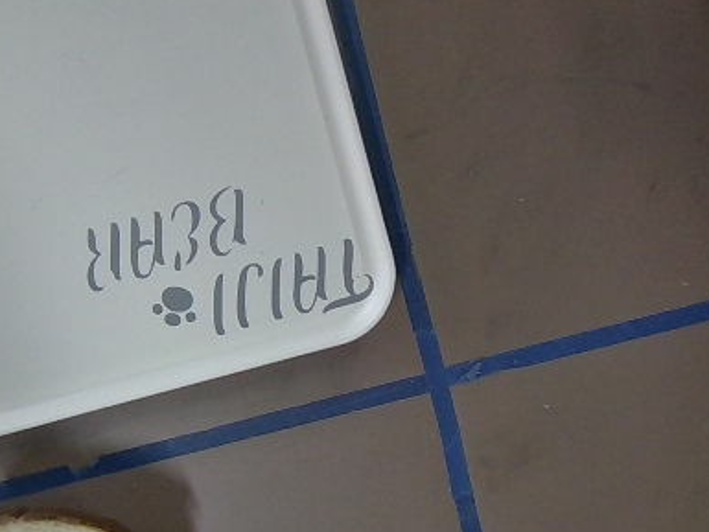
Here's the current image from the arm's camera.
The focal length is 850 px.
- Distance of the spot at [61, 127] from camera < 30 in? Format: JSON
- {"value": true}
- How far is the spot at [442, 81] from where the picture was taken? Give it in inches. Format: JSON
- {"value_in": 16.2}
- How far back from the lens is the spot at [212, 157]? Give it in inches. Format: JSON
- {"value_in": 16.3}
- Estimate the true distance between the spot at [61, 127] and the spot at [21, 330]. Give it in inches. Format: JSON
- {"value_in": 3.9}
